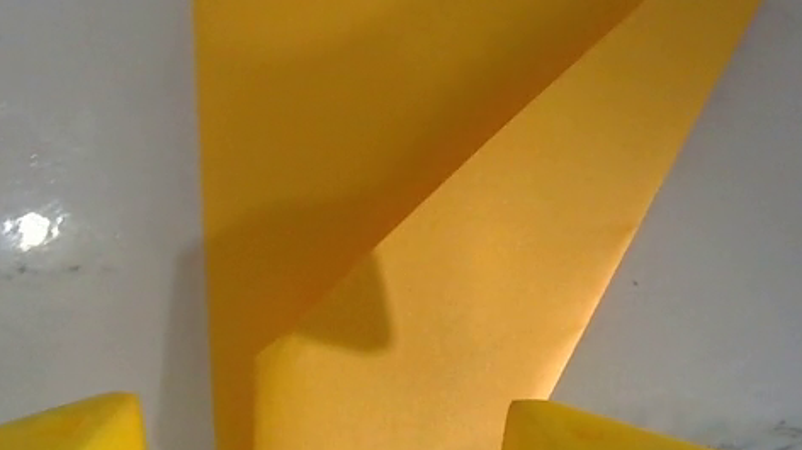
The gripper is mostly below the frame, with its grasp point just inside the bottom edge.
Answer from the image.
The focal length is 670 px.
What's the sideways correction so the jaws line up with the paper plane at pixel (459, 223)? About 21 millimetres right.
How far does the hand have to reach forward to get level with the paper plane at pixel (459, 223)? The paper plane at pixel (459, 223): 24 millimetres.
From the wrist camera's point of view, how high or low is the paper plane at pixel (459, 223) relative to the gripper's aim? Approximately 20 millimetres up.
